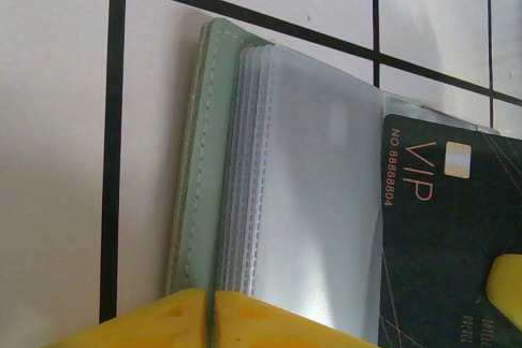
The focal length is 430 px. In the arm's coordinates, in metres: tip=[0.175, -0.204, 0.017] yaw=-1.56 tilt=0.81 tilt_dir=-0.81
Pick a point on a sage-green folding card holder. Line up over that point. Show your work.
Sage-green folding card holder: at (192, 186)
Going straight down, the gripper lands at: (184, 301)
Gap right in the image ≈ -0.003 m
Gap up in the image ≈ 0.028 m
Image right, in the arm's axes = (cos(yaw), sin(yaw)) = (cos(-1.56), sin(-1.56)) = (0.011, -1.000)
Image up, in the arm's axes = (-sin(yaw), cos(yaw)) = (1.000, 0.011)
Move = gap right · image right + gap up · image up = -0.003 · (0.011, -1.000) + 0.028 · (1.000, 0.011) = (0.028, 0.003) m
Goal = tip + move = (0.175, -0.204) + (0.028, 0.003) = (0.203, -0.201) m
Distance to move = √(0.028² + 0.003²) = 0.028 m
Already lined up (within 0.02 m)? 0.028 ≥ 0.02, so no
